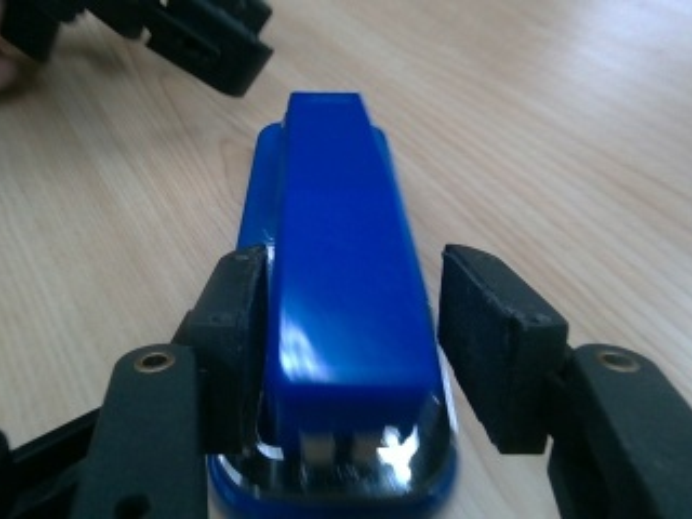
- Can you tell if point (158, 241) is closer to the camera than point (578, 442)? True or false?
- false
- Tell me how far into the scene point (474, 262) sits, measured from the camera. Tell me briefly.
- Around 89mm.
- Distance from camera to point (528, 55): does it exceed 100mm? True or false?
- true
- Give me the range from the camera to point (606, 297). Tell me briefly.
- Roughly 149mm.
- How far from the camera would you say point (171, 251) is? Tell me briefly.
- Close to 147mm.
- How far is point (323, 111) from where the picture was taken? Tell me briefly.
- It's 146mm away.
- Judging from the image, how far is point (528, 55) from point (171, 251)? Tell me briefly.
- About 200mm apart.
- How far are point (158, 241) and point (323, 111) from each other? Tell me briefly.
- approx 67mm
